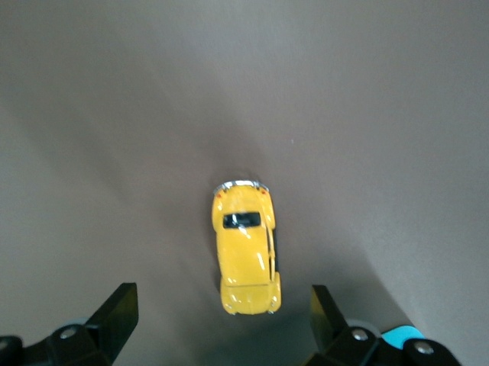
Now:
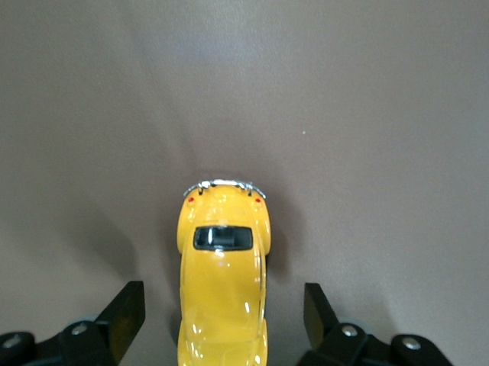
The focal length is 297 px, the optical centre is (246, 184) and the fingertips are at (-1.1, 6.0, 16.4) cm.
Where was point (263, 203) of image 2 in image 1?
[267, 193]
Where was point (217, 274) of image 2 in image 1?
[240, 243]
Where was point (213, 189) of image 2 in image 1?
[233, 188]
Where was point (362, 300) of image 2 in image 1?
[348, 255]
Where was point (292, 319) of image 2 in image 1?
[297, 271]
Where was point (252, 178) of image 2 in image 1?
[258, 173]
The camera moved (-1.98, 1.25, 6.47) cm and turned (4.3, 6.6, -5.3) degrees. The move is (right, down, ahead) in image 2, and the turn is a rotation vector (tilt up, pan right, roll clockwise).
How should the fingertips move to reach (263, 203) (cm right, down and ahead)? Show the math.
In image 1: (267, 193)
Lens distortion: small
Without the rotation = (267, 193) rotated by (-4.3, -6.6, 5.3) degrees = (231, 216)
Disparity in x = 231 - 263 = -32 px
Pixels from centre = 231 - 246 = -15 px
Depth = (focal length * move right - pixels from centre * move ahead) / disparity = (297 * (-1.98) - (-15) * 6.47) / (-32) = (-588.06 - (-97.05)) / (-32) = -491.01 / (-32) = 15.3 cm
Right of the camera = (x - centre x) * depth / focal length = (263 - 246) * 15.3 / 297 = 0.9 cm
Down from the camera = (y - centre y) * depth / focal length = (203 - 184) * 15.3 / 297 = 1.0 cm
Offset = (right, down, depth) - fingertips = (0.9, 1.0, 15.3) - (-1.1, 6.0, 16.4) = (2.0, -5.0, -1.1) cm
Is that point where the fingertips would close? no
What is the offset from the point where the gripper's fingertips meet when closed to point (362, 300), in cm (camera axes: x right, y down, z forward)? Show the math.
In image 1: (348, 255)
Lens distortion: small
Without the rotation = (348, 255) rotated by (-4.3, -6.6, 5.3) degrees = (305, 284)
Disparity in x = 305 - 362 = -57 px
Pixels from centre = 305 - 246 = 59 px
Depth = (focal length * move right - pixels from centre * move ahead) / disparity = (297 * (-1.98) - 59 * 6.47) / (-57) = (-588.06 - 381.73) / (-57) = -969.79 / (-57) = 17.0 cm
Right of the camera = (x - centre x) * depth / focal length = (362 - 246) * 17.0 / 297 = 6.6 cm
Down from the camera = (y - centre y) * depth / focal length = (300 - 184) * 17.0 / 297 = 6.6 cm
Offset = (right, down, depth) - fingertips = (6.6, 6.6, 17.0) - (-1.1, 6.0, 16.4) = (7.7, 0.6, 0.6) cm
Is that point where the fingertips would close? no
